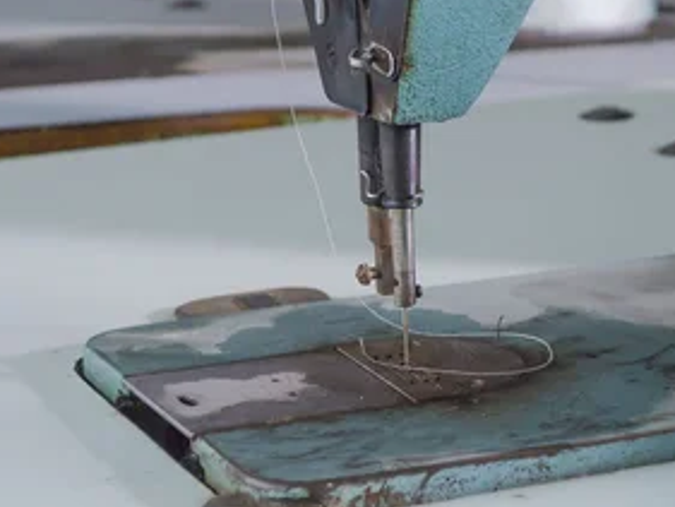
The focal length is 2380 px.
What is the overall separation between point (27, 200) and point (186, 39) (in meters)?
0.80

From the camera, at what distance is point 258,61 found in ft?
8.63

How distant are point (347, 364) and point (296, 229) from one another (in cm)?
47

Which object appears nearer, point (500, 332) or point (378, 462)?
point (378, 462)

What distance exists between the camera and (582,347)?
1438 millimetres

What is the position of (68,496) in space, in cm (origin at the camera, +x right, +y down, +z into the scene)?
(-14, 13, 128)

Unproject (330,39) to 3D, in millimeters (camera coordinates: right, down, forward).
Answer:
(-4, -123, 1363)

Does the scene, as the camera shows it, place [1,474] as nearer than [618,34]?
Yes

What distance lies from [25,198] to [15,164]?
0.51 feet

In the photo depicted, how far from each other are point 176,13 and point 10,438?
1703 millimetres

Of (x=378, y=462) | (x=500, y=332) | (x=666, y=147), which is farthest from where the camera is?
(x=666, y=147)

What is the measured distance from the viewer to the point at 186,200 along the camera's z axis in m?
1.99

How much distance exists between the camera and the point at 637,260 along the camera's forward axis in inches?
64.7

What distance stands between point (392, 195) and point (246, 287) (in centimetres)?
41

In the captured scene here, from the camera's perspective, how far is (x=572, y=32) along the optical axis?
278cm

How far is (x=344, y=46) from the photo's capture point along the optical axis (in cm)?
134

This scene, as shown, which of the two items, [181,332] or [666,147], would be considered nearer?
[181,332]

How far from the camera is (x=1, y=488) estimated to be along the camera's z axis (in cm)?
129

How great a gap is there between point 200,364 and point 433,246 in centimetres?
41

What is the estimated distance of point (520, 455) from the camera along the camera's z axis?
4.13 feet

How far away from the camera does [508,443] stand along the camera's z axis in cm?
127

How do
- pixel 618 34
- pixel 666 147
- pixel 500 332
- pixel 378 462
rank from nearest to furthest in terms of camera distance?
pixel 378 462
pixel 500 332
pixel 666 147
pixel 618 34

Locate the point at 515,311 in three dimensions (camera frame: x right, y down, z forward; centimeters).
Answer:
(11, 4, 152)
